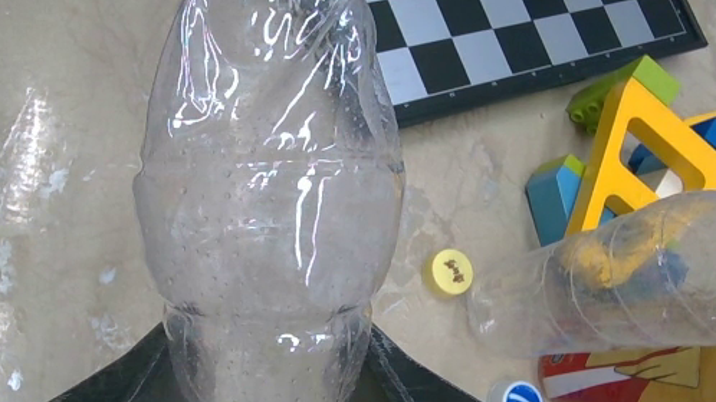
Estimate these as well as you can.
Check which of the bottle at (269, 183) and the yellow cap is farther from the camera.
The yellow cap
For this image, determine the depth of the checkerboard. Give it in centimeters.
Approximately 38.5 centimetres
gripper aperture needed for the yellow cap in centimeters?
Approximately 2.9 centimetres
